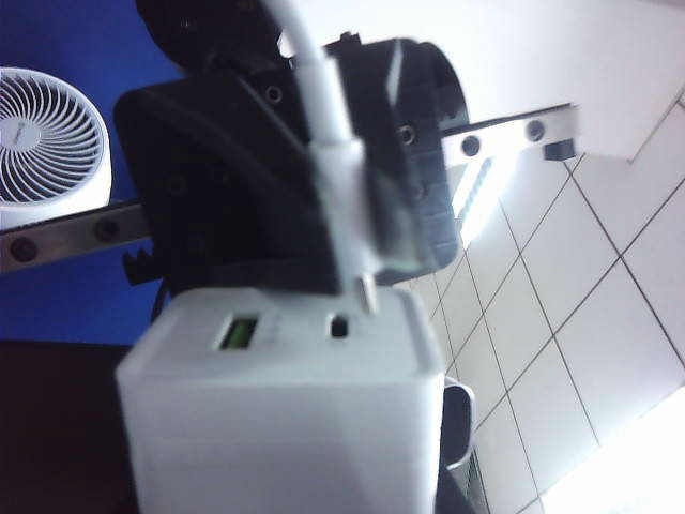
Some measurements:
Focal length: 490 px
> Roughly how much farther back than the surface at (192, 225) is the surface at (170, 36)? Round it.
approximately 6 centimetres
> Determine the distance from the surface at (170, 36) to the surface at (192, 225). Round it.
approximately 10 centimetres
